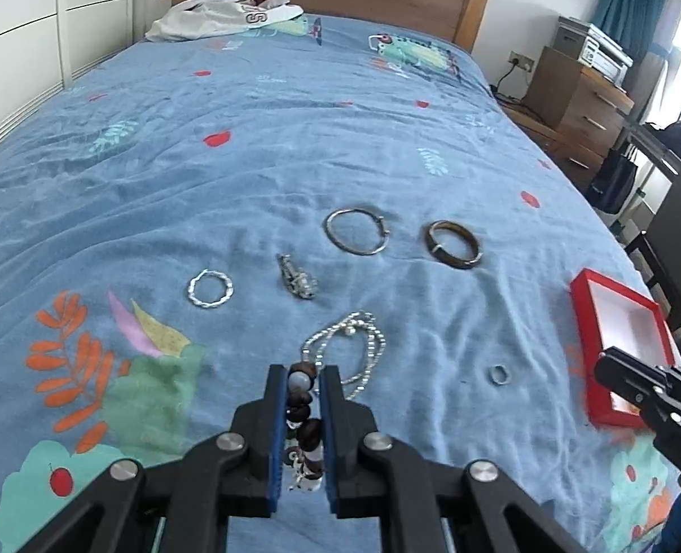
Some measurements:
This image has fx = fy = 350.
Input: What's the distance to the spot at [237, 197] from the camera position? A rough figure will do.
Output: 37 cm
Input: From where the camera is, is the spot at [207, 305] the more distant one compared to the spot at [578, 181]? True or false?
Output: false
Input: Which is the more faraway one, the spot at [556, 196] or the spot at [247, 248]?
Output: the spot at [556, 196]
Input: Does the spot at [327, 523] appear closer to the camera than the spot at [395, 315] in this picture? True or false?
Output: true
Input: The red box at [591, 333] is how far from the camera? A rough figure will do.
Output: 34 cm
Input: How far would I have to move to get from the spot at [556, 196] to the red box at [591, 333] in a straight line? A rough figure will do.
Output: 41 cm
